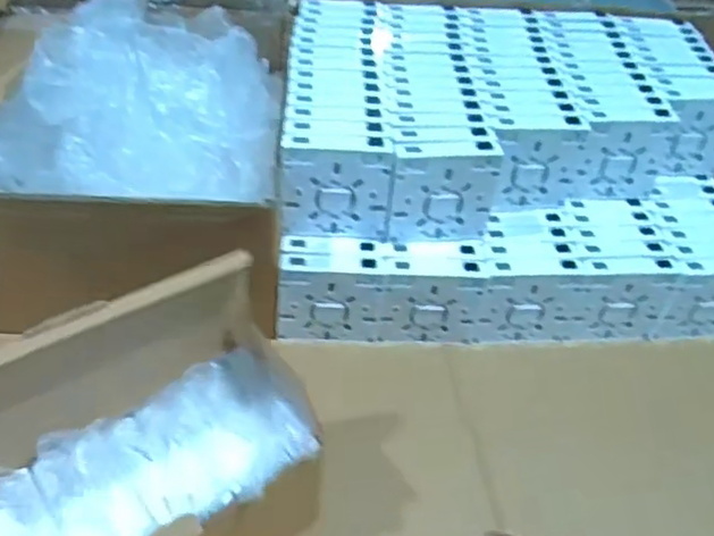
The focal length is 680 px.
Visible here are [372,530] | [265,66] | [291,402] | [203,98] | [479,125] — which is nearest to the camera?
[291,402]

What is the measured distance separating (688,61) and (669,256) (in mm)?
219

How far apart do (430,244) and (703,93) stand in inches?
12.01

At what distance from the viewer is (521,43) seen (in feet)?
2.237

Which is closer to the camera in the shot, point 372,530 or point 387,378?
point 372,530

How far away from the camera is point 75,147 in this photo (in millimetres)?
527

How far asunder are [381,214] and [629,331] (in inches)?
10.44

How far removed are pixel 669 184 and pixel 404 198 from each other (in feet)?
0.992

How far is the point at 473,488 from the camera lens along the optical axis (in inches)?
19.88

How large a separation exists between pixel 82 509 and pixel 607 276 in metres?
0.440

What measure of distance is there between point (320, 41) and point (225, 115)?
118 millimetres

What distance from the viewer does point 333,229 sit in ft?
1.882

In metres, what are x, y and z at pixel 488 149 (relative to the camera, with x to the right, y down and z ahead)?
(0.105, -0.094, 0.540)

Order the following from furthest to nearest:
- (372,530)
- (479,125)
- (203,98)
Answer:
(203,98) → (479,125) → (372,530)

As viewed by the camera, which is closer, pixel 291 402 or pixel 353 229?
pixel 291 402

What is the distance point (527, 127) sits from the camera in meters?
0.576

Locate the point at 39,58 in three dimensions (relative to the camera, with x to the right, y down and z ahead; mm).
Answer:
(-253, -167, 541)

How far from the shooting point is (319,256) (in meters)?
0.559

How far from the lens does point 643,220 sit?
63.2cm

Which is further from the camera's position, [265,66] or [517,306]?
[265,66]

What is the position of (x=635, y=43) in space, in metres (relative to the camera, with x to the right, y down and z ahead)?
(0.287, -0.231, 0.700)

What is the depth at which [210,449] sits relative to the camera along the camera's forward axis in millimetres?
405

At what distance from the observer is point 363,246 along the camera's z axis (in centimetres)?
57.6
